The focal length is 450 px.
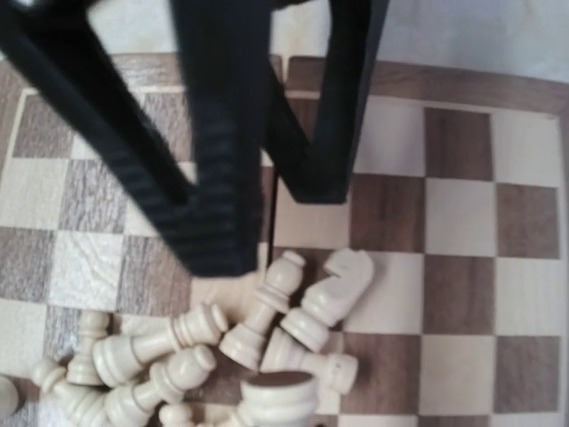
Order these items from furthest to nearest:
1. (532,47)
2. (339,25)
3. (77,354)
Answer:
(532,47), (77,354), (339,25)

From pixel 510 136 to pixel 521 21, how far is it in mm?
89

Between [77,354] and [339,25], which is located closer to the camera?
[339,25]

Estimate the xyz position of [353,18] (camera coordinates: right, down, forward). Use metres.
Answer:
(0.018, -0.049, 0.107)

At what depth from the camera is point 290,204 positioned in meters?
0.17

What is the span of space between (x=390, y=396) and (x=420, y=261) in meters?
0.05

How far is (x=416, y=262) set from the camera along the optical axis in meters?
0.17

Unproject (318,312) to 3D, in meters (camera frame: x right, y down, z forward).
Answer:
(0.013, 0.033, 0.150)

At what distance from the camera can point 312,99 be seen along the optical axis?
18.3 cm

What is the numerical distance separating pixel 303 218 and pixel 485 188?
75mm

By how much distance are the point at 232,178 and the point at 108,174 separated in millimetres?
128

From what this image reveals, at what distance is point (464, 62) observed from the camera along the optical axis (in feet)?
0.70

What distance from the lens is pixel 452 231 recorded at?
0.17m

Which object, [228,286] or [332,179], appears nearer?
[332,179]

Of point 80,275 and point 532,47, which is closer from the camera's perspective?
point 80,275

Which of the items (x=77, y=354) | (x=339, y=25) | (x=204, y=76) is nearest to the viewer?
(x=204, y=76)

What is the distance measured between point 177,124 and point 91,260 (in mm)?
65

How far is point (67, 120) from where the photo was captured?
0.08 metres

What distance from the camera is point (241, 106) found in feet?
0.21

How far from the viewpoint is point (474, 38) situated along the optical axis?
8.51 inches

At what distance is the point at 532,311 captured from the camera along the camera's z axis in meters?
0.16

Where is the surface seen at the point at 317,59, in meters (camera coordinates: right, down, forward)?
(0.016, -0.066, 0.187)
